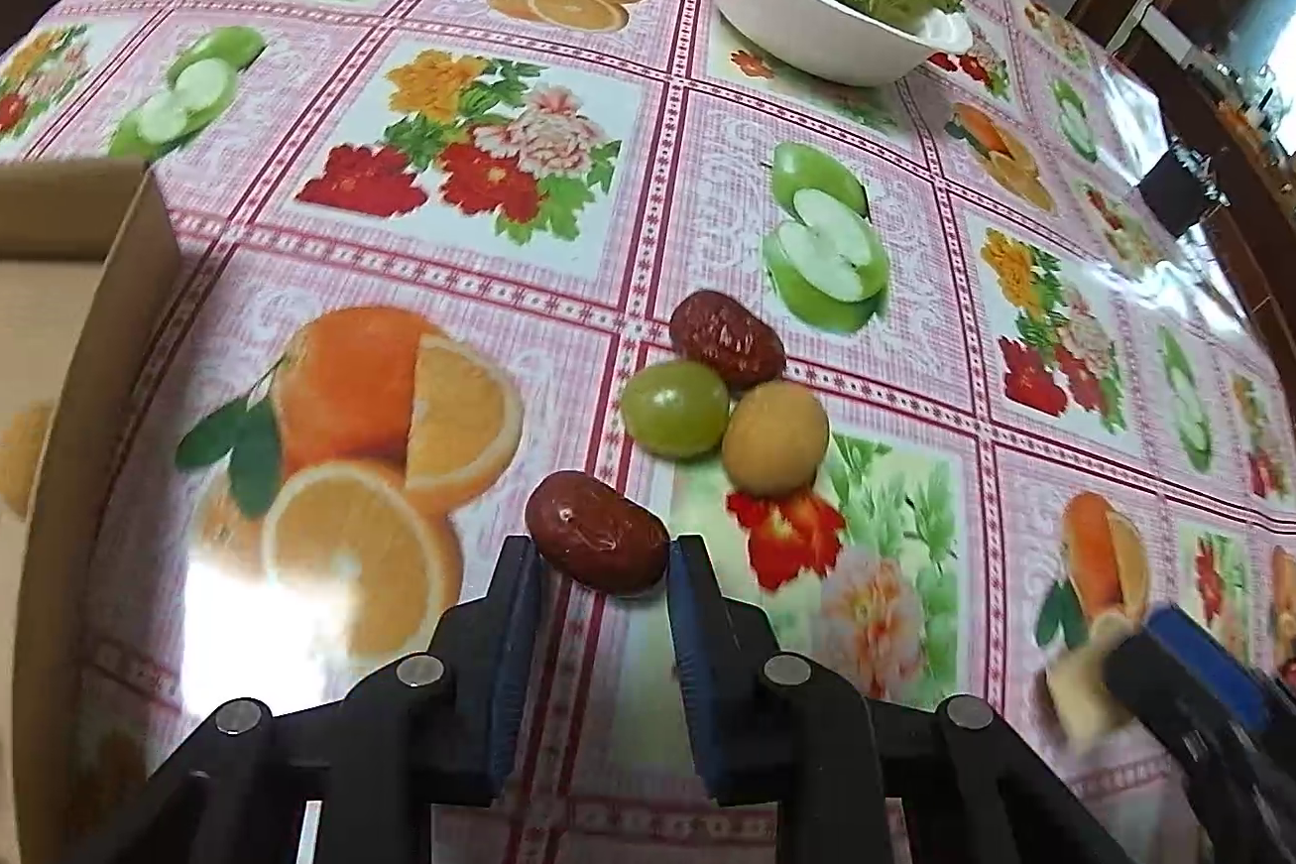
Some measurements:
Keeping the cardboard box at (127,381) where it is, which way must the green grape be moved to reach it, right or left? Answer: Left.
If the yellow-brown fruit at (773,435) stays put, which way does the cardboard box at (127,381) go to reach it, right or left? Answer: Right.
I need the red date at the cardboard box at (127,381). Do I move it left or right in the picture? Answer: Left.
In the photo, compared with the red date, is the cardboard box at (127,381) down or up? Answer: Up.
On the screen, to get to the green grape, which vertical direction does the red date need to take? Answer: Up.
